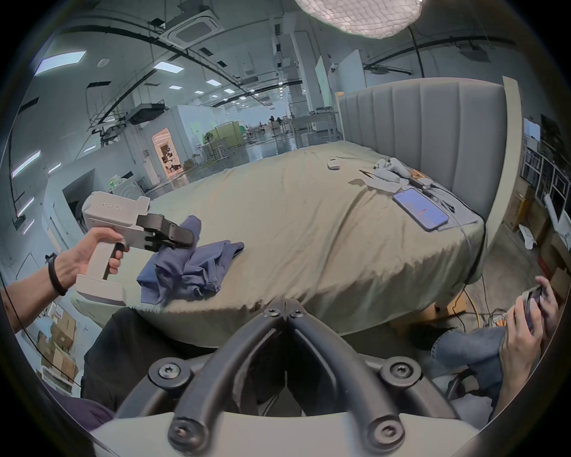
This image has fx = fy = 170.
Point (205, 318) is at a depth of 270 mm.
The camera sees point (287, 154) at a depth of 1081 mm.
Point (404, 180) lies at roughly 453 mm from the camera.
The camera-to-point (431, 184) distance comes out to 381 mm.
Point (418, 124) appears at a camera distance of 390 mm.
